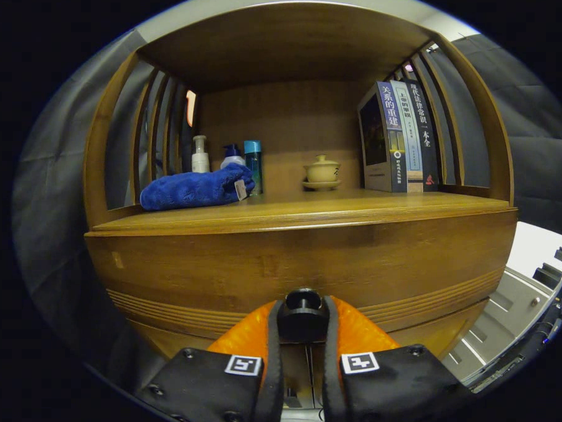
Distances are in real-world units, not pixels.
Prompt: what is distance between point (x=143, y=169) and point (x=368, y=140)
Reply in plain English.
Response: Close to 20.0 inches.

Prompt: Ranking the lidded ceramic cup located at (x=321, y=172) and the folded blue towel located at (x=193, y=189) by distance from the camera, which comes out farther? Reply in plain English.
Response: The lidded ceramic cup is farther.

Prompt: Distance of the folded blue towel located at (x=193, y=189) relative to the lidded ceramic cup located at (x=321, y=172)? Reply in plain English.
Response: That's roughly 11.1 inches.

Prompt: Does point (x=424, y=134) lie beyond 6 inches of the camera? Yes or no?
Response: yes

Prompt: which one closer to camera, point (x=193, y=182) or point (x=368, y=140)? Reply in plain English.
Response: Point (x=193, y=182), by the look of it.

Prompt: What's the distance from my viewpoint to point (x=203, y=130)? Reply in plain English.
Response: Maybe 22.3 inches.

